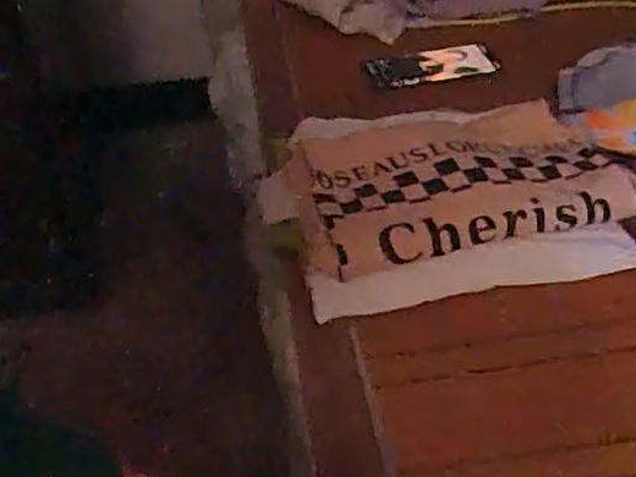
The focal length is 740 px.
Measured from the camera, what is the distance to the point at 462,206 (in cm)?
62.4

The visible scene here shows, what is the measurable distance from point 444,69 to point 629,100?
0.219 metres

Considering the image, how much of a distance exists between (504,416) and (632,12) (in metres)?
0.689

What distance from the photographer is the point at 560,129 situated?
29.40 inches

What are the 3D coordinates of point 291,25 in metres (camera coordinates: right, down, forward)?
(-0.037, -0.302, 1.036)

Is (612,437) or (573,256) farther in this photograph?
(573,256)

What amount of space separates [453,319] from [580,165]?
0.205 meters

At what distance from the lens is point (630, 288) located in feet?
2.018

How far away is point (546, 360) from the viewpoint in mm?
580

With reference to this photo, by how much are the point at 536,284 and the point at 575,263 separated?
0.125 ft

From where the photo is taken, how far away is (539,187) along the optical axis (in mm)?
649

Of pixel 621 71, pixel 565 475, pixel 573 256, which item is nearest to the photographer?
pixel 565 475

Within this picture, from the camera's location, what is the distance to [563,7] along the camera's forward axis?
1026 millimetres

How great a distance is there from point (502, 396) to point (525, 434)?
0.113 ft

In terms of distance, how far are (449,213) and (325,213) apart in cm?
10.3

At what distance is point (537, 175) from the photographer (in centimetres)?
66.0

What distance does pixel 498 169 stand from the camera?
2.146 feet

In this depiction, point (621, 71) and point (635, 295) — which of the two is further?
point (621, 71)

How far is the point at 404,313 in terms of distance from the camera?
0.602 m

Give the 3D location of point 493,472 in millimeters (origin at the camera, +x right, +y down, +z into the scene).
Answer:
(117, 156, 504)

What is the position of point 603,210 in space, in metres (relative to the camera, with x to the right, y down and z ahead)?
(0.249, -0.024, 0.655)

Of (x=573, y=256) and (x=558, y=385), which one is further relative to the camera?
(x=573, y=256)

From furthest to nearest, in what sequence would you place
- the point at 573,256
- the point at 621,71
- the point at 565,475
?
the point at 621,71, the point at 573,256, the point at 565,475
